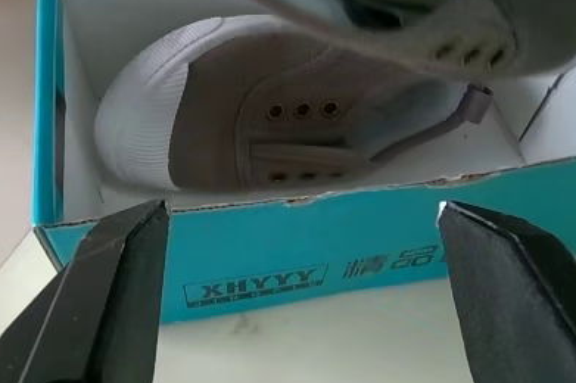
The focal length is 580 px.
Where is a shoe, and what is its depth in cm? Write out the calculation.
Pixel: (239, 103)
Endpoints: (100, 103), (486, 103)
Size in pixels = 486 - 100 = 386 px
Real size ≈ 14.4 cm
Depth = focal length × real size / size in pixels = 580 × 14.4 / 386 = 21.6 cm
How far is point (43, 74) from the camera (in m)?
0.170
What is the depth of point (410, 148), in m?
0.231
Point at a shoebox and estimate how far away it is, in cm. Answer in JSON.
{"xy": [262, 257], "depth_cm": 18.2}
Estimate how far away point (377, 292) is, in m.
0.228
